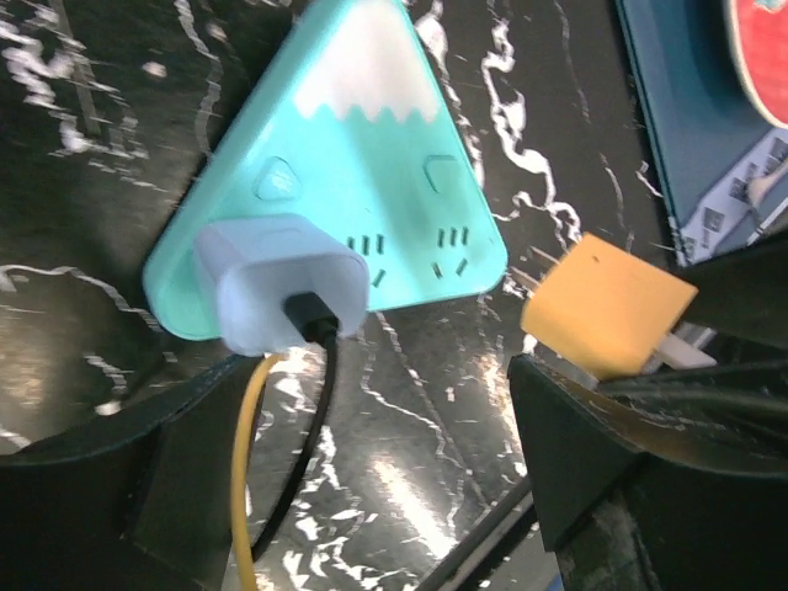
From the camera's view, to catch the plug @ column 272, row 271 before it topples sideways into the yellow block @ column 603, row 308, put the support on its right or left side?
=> right
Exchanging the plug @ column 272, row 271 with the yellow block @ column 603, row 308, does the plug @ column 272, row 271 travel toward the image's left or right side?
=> right
